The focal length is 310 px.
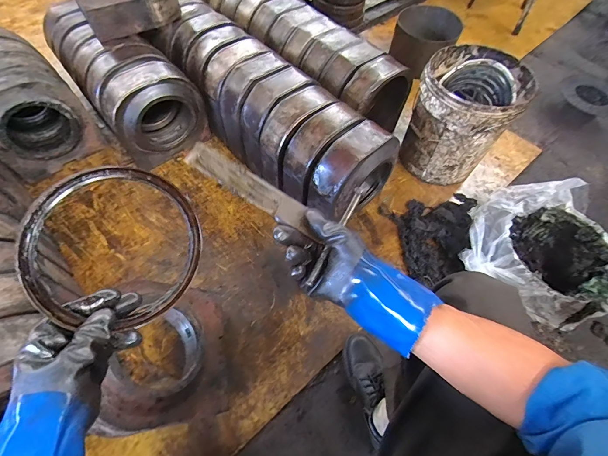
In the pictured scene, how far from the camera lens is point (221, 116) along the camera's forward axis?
1.046m

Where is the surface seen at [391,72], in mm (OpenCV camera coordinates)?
(280, -497, 992)

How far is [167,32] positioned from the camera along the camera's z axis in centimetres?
107.0

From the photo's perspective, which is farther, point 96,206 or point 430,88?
point 96,206

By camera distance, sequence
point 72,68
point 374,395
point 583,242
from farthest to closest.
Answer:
point 72,68 → point 583,242 → point 374,395

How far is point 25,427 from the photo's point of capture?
0.271 metres

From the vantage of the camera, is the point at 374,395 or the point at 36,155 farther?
the point at 36,155

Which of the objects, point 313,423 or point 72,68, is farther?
point 72,68

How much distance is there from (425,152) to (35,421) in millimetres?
1091

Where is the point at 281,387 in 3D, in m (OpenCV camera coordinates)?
(-0.056, 0.403, 0.787)

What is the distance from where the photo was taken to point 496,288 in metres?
0.439

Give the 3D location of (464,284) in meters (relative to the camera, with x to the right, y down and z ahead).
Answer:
(0.227, 0.080, 0.439)

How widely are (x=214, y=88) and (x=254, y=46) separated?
0.697 feet

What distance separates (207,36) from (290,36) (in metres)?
0.283

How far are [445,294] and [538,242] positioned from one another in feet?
2.455

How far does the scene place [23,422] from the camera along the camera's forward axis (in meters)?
0.273

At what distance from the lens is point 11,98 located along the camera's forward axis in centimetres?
88.2

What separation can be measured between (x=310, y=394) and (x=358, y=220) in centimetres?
55.6

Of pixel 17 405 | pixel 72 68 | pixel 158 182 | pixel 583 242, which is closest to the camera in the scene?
pixel 17 405

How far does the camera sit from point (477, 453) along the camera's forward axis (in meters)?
0.391

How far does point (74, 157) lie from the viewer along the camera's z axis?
113.7cm

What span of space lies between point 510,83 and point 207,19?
3.178ft

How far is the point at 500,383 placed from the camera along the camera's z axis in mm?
331
